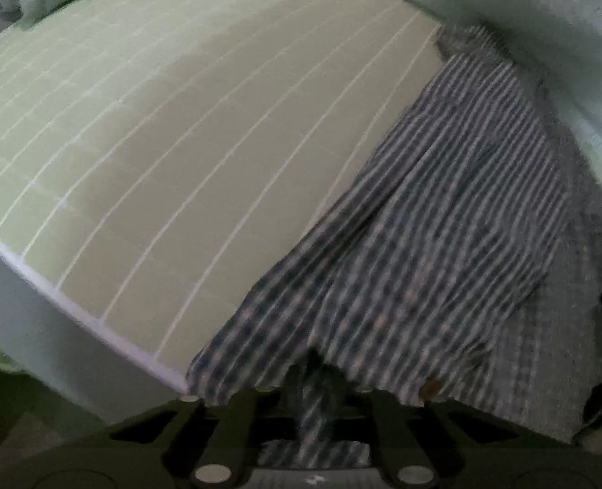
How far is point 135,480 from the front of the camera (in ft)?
0.162

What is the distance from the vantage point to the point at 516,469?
48 millimetres

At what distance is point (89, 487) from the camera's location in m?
0.044

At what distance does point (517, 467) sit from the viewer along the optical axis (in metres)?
0.048

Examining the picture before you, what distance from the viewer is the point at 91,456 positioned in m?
0.055

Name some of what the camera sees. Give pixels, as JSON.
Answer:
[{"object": "shirt", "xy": [442, 234]}]
